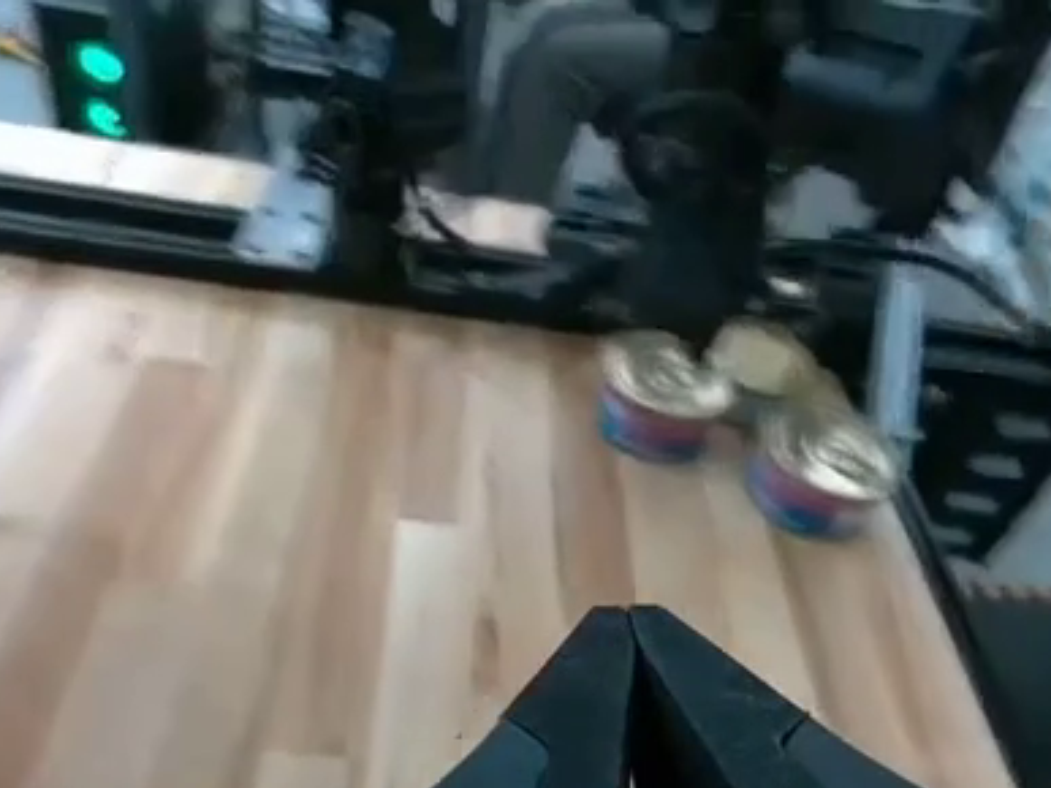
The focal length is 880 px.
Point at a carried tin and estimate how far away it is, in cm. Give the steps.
Position in the image: (666, 392)
Edge pixels: (604, 396), (731, 396)
Span in the image = 731 - 604 = 127 px
Actual span: about 8.1 cm
Distance from the camera = focal length * actual span / span in the image = 880 * 8.1 / 127 = 56.1 cm
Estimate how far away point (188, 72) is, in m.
1.961
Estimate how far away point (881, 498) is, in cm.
51.7
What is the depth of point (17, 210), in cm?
60.2
